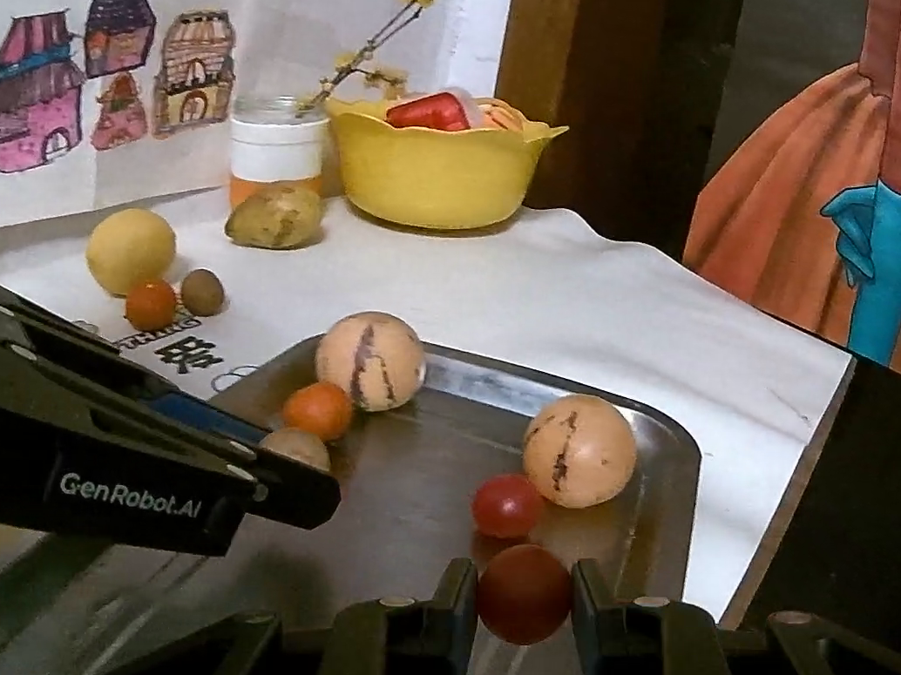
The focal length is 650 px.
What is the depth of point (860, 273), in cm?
70.7
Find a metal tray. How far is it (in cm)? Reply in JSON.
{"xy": [59, 610], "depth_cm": 16.3}
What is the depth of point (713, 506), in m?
0.28
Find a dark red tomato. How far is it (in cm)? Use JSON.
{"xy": [509, 504], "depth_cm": 22.9}
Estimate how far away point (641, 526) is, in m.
0.25
